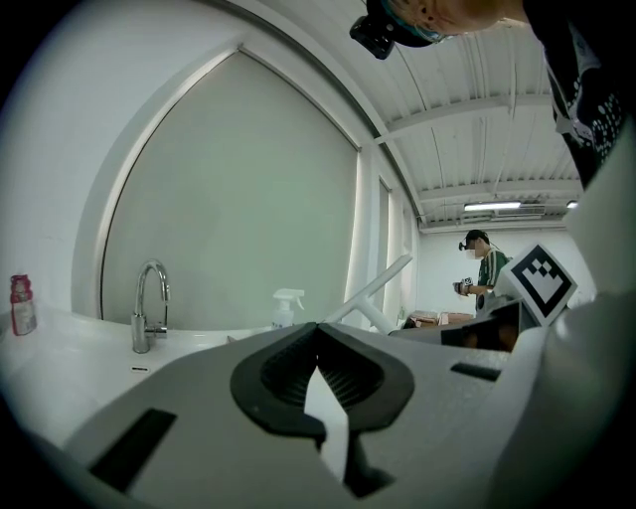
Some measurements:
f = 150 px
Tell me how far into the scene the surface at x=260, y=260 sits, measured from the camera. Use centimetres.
77.3 cm

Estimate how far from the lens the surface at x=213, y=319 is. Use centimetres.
58.2 cm

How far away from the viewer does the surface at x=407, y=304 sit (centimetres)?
250.1 cm

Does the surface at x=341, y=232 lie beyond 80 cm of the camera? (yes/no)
yes

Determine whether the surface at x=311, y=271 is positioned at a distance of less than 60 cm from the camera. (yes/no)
no

